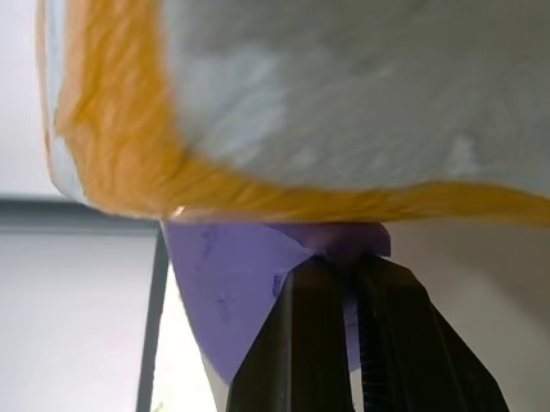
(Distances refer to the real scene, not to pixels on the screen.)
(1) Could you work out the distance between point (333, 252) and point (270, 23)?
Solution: 4.0 centimeters
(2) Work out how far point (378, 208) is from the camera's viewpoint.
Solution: 7.5 centimeters
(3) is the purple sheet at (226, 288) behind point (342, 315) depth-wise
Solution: yes
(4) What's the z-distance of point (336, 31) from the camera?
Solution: 7.3 centimeters
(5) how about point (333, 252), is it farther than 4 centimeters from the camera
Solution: yes
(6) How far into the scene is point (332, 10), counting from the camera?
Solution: 7.2 centimeters
